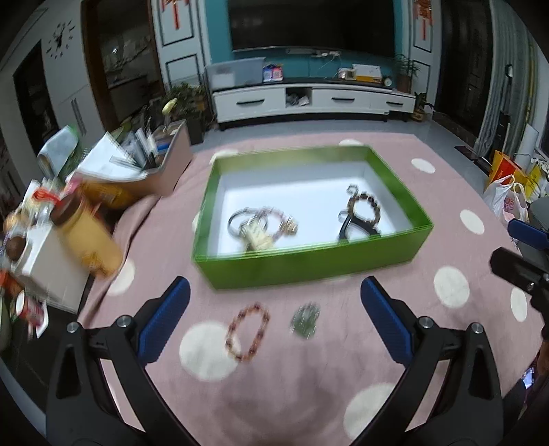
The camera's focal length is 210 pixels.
Question: Would you say the surface at x=332, y=77 or the surface at x=131, y=216 is farther from the camera? Reply in plain English.
Answer: The surface at x=332, y=77, by depth.

Question: In this photo, does the surface at x=173, y=204 lie less than 500 mm from the point the shot was taken from?
Answer: Yep.

Question: The surface at x=109, y=264 — depth, in mm? Reply in plain English.
Answer: Maybe 253 mm.

Question: Measure how far the surface at x=298, y=290 and the surface at x=131, y=216 are from each other. Use mm. Reply in plain English.
Answer: Around 320 mm.

Question: Could you work out the distance between the surface at x=173, y=204 and the surface at x=312, y=71, in mm? Reply in plain English.
Answer: Around 2023 mm, point to point.

Question: So how far away from us is the surface at x=200, y=290 in this picture, in mm? Reply in plain English.
Answer: It's 247 mm away.

